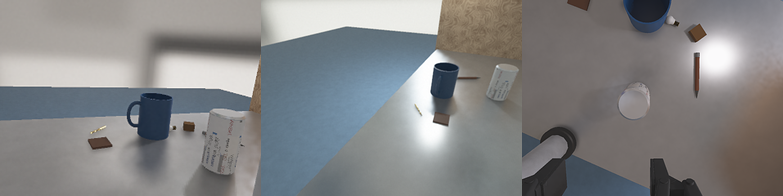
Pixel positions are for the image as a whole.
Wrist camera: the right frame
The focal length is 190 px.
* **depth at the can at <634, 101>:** 15.0 in
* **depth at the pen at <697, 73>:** 19.1 in
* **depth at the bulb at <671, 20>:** 17.9 in
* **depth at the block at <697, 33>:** 18.0 in
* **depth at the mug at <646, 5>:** 18.1 in
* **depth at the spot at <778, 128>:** 20.7 in
